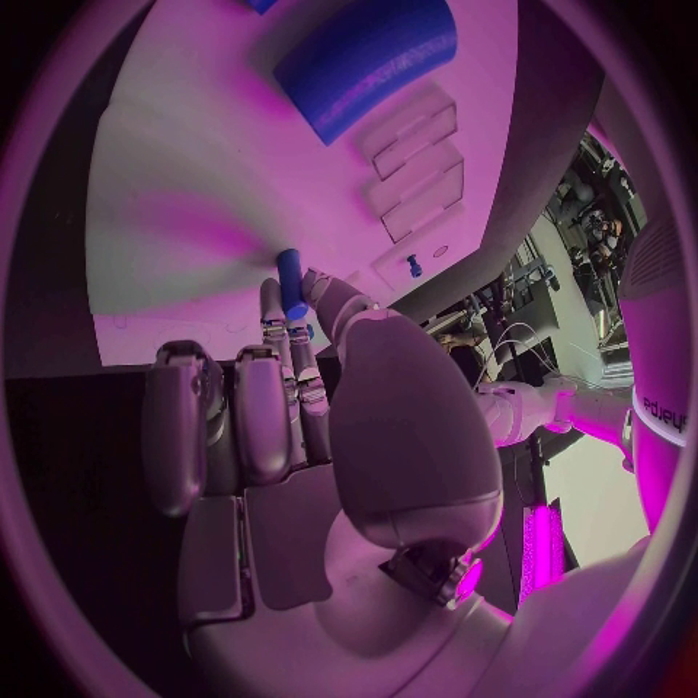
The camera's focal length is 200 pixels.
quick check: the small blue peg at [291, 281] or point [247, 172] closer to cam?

Point [247, 172] is in front.

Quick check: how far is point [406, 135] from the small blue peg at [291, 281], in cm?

Somewhere around 10.0 centimetres.

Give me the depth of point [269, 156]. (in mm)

The depth is 74 millimetres.

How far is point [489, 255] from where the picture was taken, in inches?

Estimated at 13.3 inches.

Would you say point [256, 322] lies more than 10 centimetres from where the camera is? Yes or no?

Yes.

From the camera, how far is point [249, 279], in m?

Around 0.145 metres.

